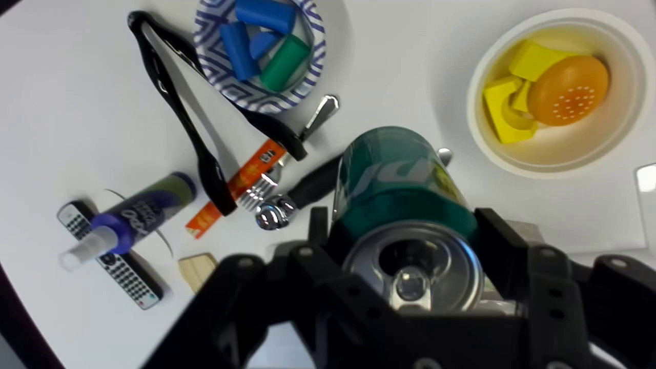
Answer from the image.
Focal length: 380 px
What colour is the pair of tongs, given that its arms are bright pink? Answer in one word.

Black

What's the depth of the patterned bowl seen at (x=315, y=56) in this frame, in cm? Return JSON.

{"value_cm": 40}

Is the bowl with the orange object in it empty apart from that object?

No, yellow pieces too.

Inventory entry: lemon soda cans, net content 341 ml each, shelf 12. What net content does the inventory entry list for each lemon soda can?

The entry lists 341 ml for each can.

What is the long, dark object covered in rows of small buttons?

A remote control

